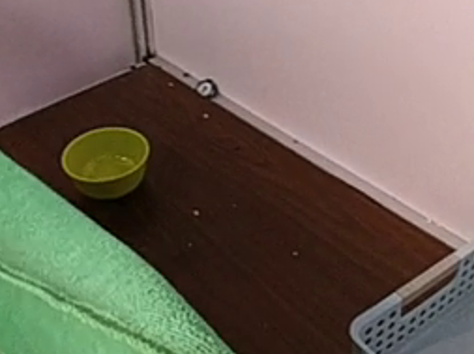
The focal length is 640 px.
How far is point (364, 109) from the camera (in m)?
0.796
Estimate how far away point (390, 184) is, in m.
0.811
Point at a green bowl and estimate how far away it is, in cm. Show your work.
Position in the image: (103, 162)
Opposite edges: (62, 163), (145, 163)
Size in the image = 145 - 62 = 83 px
Actual size ≈ 10.8 cm
Distance from the camera = focal length × actual size / size in the image = 640 × 10.8 / 83 = 83.3 cm
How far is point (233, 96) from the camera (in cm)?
100.3
